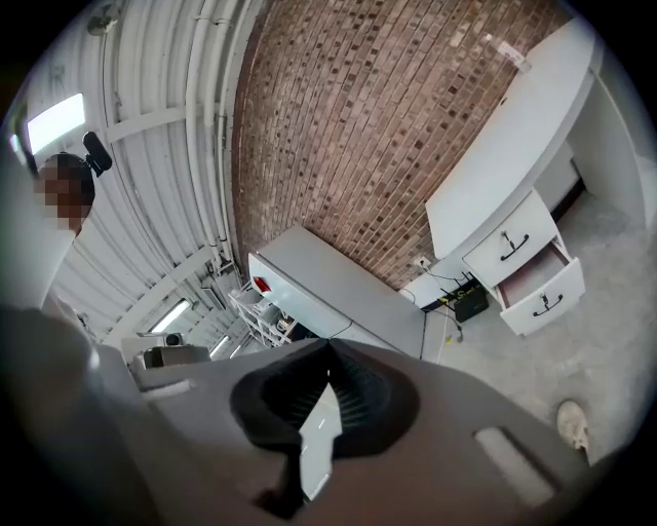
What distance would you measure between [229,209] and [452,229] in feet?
7.852

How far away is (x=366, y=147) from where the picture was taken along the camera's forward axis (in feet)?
2.748

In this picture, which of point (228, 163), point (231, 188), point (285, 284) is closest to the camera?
point (285, 284)

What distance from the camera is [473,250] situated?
0.384 m

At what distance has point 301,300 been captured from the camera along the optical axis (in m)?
1.100

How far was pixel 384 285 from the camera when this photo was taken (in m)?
1.356

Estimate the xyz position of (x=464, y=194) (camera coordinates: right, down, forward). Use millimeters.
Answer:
(503, -250, 442)

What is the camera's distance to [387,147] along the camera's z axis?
0.784 metres

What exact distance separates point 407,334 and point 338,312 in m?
0.624

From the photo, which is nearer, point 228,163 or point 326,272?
point 326,272

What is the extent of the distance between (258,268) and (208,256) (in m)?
1.838

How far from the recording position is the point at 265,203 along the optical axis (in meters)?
1.561

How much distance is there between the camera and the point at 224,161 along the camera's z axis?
134.9 centimetres

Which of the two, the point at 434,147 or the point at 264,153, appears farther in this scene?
the point at 264,153

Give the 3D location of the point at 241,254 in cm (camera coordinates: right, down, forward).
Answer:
(-156.5, -14.3, 259.1)

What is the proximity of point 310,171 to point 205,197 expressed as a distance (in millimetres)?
1292

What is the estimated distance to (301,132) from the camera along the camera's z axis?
0.936 meters
